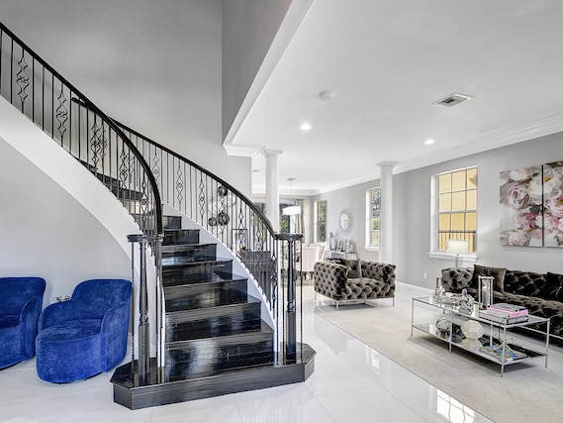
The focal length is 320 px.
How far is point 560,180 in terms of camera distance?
4522 mm

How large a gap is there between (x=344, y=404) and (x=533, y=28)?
3.15 m

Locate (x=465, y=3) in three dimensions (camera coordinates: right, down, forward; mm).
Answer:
(1195, -1352, 2148)

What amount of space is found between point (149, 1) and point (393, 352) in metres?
6.32

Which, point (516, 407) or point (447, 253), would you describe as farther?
point (447, 253)

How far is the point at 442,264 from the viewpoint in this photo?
635 centimetres

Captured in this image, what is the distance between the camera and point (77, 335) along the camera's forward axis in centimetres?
291

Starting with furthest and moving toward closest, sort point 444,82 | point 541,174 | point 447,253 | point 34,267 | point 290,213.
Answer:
point 290,213
point 447,253
point 541,174
point 34,267
point 444,82

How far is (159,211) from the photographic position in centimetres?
295

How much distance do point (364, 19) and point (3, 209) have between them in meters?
4.50

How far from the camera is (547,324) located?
3302mm

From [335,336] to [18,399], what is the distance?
3.27m

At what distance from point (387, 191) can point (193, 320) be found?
515 cm

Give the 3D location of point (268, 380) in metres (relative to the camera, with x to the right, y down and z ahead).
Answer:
(-0.11, 1.48, 2.82)

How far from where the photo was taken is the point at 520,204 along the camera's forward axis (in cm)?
497

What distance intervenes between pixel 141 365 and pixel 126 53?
4787 mm

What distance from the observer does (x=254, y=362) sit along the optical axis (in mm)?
2942

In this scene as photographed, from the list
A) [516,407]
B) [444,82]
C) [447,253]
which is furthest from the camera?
[447,253]

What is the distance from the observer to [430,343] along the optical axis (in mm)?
3894

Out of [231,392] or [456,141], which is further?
[456,141]

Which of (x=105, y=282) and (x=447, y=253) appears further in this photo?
(x=447, y=253)

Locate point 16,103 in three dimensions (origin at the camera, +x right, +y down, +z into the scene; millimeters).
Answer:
(-3827, -1555, 4529)

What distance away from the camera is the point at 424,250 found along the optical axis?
6.80 m
